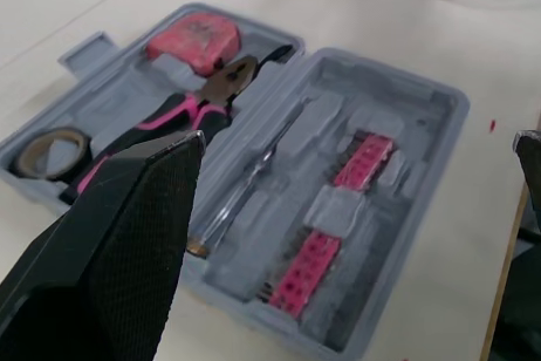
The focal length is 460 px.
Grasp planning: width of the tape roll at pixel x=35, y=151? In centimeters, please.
4.2
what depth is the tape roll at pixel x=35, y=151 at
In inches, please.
10.9
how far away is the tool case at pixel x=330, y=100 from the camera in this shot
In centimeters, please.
31.5
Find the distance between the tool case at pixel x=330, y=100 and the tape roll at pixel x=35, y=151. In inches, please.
7.4
